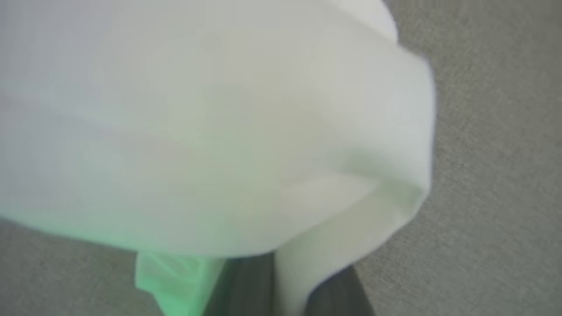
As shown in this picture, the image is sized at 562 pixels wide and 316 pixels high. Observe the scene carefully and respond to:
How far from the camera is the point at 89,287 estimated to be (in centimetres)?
8.0

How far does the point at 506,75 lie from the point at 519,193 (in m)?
0.052

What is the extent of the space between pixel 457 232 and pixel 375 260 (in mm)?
36

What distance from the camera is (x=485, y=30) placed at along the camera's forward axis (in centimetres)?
8.9

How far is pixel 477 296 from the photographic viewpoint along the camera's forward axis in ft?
0.282

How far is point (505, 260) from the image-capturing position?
8.7cm

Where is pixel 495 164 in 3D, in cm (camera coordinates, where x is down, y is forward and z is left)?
(0.6, 8.7, -9.0)

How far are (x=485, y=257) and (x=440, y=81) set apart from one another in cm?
7.7

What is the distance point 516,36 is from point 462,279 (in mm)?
110

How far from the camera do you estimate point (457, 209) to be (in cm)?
8.6

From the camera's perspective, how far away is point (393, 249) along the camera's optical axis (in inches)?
3.32

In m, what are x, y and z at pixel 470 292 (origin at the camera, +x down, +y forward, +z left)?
(0.060, 0.086, -0.080)

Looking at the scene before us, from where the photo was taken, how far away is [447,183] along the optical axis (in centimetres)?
8.6

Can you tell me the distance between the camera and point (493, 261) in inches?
3.40

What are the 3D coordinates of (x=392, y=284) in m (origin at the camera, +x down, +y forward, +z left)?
(0.054, 0.084, -0.045)

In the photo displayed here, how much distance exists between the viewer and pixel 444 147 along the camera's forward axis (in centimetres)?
8.6

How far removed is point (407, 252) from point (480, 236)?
3.3 centimetres

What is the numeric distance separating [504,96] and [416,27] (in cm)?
4.9
